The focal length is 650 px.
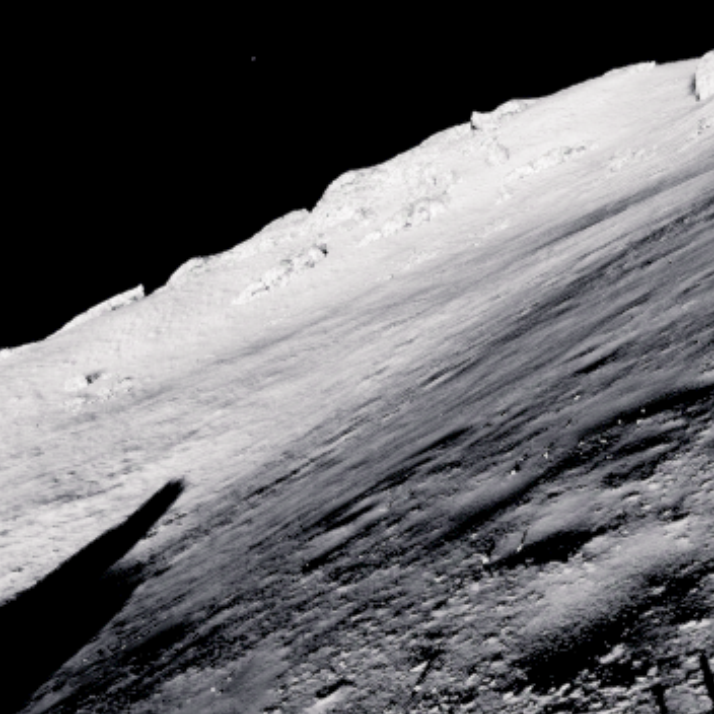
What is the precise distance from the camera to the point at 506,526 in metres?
4.36

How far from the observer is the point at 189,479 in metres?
32.6

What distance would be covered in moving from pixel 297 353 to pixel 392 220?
109ft

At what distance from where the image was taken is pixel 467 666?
3.08 metres

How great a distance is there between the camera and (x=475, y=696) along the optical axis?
9.28 ft

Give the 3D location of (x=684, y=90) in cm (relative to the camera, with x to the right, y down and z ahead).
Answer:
(3551, -2891, 6646)

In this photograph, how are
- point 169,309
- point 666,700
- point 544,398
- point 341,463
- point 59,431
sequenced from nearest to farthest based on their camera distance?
point 666,700 < point 544,398 < point 341,463 < point 59,431 < point 169,309

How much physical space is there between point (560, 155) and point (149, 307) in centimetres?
5164

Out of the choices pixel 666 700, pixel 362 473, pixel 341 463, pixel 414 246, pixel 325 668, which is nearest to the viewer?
pixel 666 700

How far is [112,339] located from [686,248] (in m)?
71.8

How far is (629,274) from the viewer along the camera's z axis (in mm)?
14628

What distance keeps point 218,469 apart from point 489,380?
69.7 ft

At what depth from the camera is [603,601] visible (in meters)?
2.96

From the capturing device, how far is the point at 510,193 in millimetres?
67893

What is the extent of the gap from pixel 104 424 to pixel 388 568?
53.1 m

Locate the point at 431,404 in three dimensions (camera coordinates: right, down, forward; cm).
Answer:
(169, 105, 1433)

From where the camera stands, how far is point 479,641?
127 inches

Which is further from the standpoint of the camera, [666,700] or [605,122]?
[605,122]

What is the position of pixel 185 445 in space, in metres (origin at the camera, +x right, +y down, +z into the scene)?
(-9.68, 5.08, 38.94)

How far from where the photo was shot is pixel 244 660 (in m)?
4.90

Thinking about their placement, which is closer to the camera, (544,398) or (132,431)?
(544,398)

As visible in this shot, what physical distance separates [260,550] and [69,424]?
55.2 metres

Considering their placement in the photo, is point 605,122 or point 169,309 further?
point 169,309
